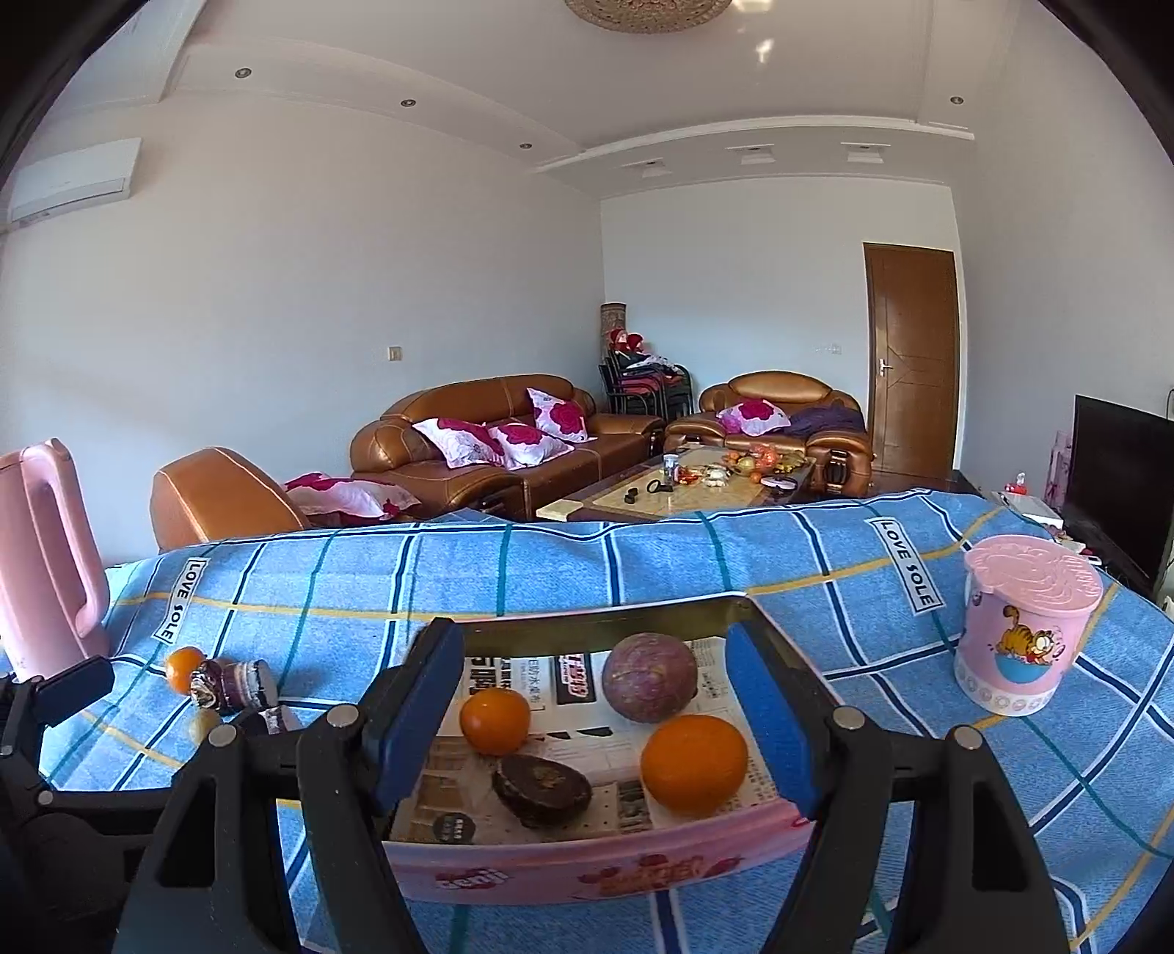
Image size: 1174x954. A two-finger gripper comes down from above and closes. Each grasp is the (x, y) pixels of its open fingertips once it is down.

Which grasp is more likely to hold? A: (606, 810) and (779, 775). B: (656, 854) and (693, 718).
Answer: A

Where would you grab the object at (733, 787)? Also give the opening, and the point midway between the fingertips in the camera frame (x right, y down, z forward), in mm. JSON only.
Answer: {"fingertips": [[619, 771], [764, 787]], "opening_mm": 69, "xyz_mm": [46, 126, 175]}

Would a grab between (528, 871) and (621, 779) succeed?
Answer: No

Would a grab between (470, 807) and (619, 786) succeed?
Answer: Yes

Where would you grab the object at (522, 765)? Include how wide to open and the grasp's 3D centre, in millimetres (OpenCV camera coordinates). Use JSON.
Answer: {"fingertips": [[475, 810], [614, 787]], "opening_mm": 64, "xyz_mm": [-21, 133, 170]}

